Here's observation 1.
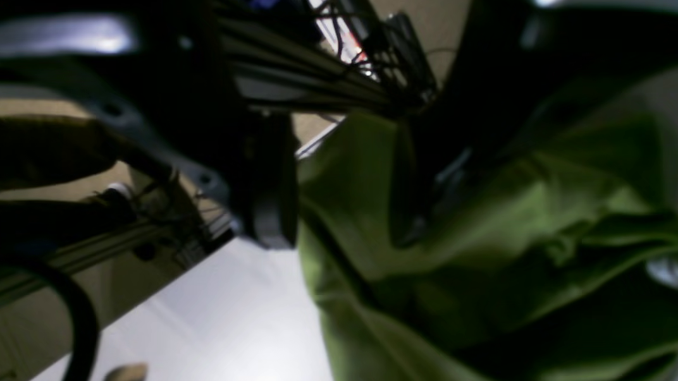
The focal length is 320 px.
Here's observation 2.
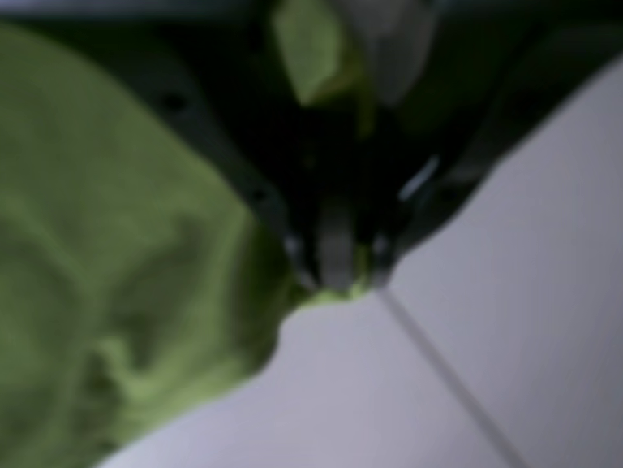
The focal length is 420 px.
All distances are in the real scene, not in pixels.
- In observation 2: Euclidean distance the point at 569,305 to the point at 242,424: 4.2in
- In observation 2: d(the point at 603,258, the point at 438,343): 2.1in
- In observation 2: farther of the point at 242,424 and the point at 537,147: the point at 242,424
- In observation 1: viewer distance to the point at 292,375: 10.4in
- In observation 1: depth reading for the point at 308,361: 10.2in
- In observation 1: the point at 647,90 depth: 6.9in
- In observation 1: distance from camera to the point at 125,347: 12.1in
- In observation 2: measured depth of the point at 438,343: 5.0in
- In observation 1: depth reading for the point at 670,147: 6.9in
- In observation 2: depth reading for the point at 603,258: 4.6in
